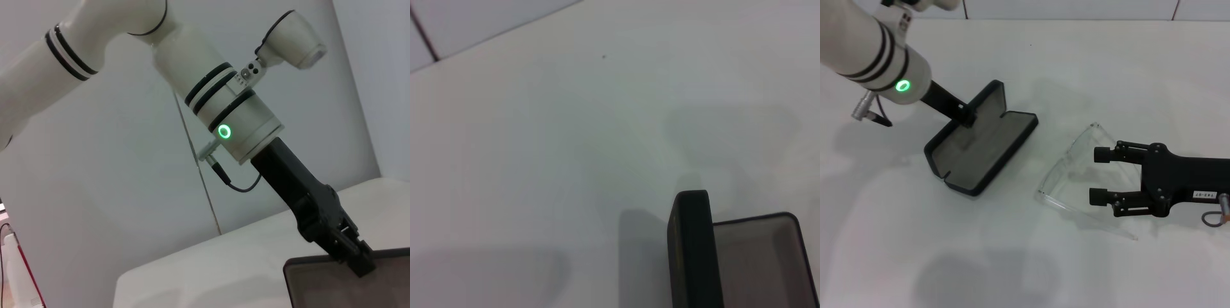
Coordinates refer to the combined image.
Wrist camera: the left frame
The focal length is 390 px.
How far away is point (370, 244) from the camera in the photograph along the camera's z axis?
571 millimetres

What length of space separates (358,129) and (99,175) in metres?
0.559

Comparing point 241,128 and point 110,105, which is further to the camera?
point 110,105

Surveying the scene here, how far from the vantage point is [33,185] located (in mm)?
775

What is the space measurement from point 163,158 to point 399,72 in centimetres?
47.5

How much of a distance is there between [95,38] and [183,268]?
46.3cm

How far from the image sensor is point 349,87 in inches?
32.90

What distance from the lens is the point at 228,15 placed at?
2.540ft

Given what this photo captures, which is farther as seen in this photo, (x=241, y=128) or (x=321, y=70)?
(x=321, y=70)

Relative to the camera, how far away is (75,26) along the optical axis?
377 mm

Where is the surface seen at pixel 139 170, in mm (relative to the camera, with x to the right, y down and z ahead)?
(-144, 33, 797)

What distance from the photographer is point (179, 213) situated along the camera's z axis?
2.690 ft

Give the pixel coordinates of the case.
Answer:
(346, 282)

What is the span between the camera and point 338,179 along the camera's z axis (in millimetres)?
860

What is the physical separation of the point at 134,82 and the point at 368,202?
0.508m

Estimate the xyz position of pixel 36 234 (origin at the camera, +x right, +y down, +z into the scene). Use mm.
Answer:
(-347, 160, 788)

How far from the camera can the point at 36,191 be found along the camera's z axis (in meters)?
0.777

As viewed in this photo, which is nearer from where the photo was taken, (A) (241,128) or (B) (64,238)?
(A) (241,128)
